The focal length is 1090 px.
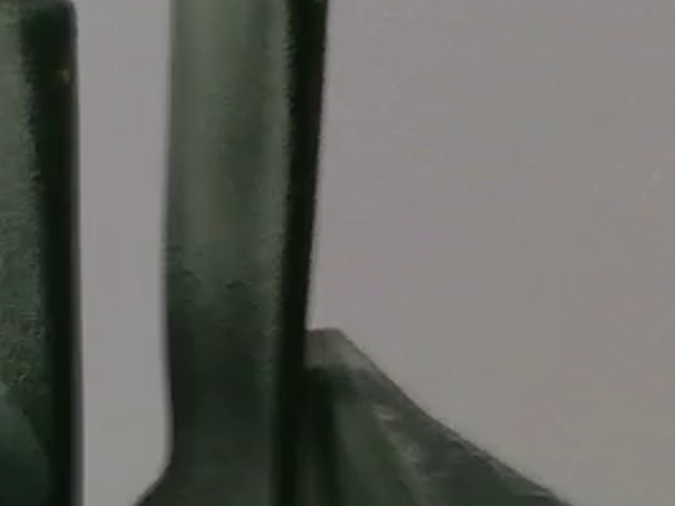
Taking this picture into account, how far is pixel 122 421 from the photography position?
598 millimetres

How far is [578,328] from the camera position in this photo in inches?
23.73

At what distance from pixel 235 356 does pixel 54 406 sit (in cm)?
2.0

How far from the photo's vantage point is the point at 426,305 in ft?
1.952

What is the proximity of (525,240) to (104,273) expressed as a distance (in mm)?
224

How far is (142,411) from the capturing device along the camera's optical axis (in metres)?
0.598

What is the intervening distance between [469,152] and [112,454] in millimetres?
256

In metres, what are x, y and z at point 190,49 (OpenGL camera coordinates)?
(-0.015, 0.020, -0.104)

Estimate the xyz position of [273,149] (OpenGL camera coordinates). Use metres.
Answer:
(-0.007, 0.010, -0.107)

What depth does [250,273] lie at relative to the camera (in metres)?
0.113

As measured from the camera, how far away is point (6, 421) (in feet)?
0.355

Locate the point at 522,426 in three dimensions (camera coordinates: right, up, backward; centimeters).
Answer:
(9.8, -9.3, -61.5)

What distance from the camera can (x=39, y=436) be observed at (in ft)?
0.357

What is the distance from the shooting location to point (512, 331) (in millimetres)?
601

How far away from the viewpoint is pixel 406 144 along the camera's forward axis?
0.572 m
